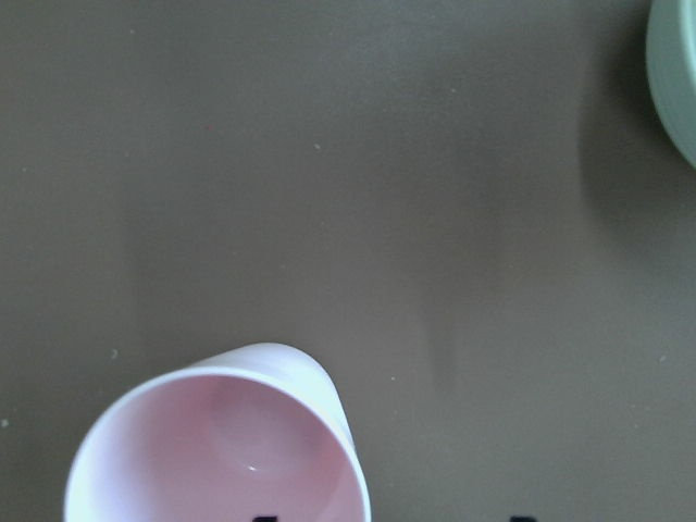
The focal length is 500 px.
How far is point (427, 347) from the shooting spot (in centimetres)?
20.4

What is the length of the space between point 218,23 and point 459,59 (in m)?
0.097

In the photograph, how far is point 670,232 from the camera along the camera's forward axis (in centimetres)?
20.2

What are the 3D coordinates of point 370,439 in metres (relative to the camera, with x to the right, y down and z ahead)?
(0.009, 0.074, 0.205)

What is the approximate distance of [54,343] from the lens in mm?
205

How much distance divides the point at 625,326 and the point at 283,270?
0.461 ft

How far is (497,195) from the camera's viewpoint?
7.95 inches

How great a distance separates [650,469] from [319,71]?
211 millimetres

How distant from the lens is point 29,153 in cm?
20.2

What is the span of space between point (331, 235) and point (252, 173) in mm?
40

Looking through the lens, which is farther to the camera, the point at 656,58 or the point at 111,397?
the point at 111,397

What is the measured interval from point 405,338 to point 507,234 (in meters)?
0.059

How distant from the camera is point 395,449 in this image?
0.205 metres

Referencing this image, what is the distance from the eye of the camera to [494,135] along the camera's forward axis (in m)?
0.201

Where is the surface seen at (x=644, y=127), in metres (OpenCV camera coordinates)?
(0.118, -0.053, 0.201)

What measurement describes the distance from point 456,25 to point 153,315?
16.8 cm

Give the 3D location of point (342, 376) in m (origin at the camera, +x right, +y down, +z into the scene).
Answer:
(-0.003, 0.048, 0.205)

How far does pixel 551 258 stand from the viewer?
203 millimetres

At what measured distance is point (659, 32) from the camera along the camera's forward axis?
7.11 inches
